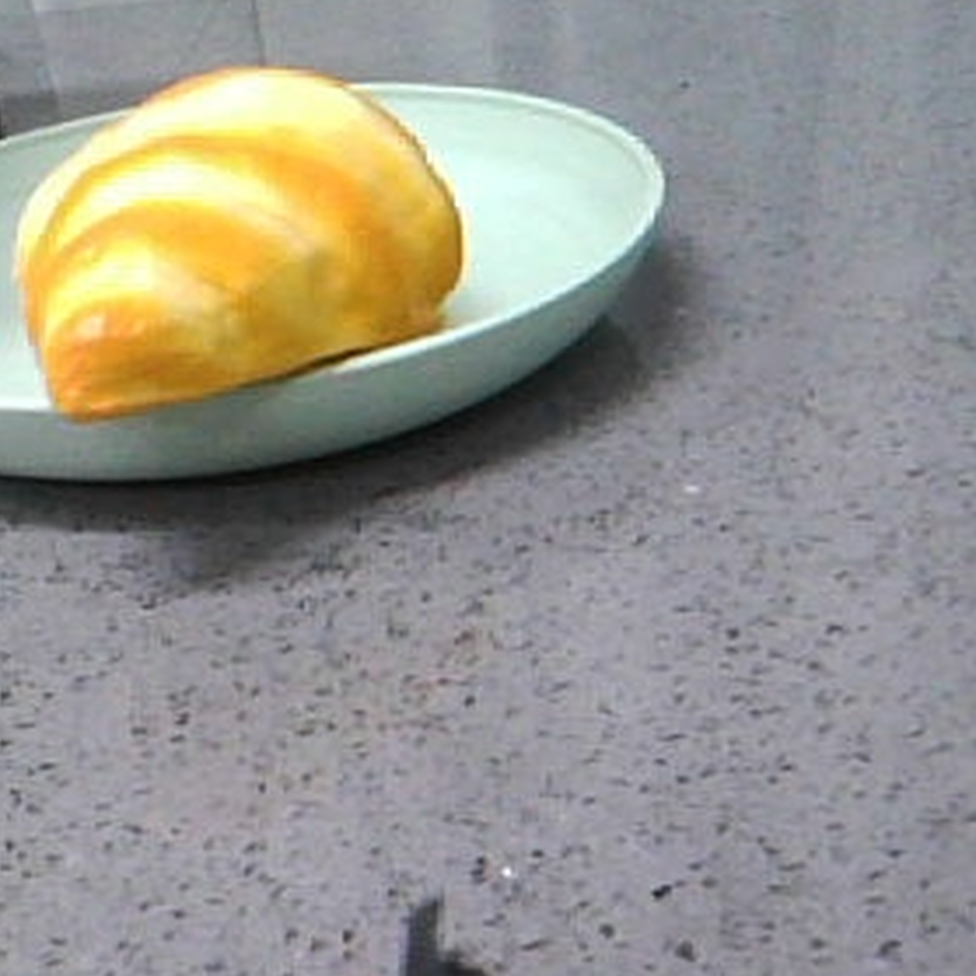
> In the real world, how wide is the bread?
A: 12.9 cm B: 7.8 cm C: 21.5 cm
B
> What's the depth to the bread?
A: 13.6 cm B: 28.2 cm
B
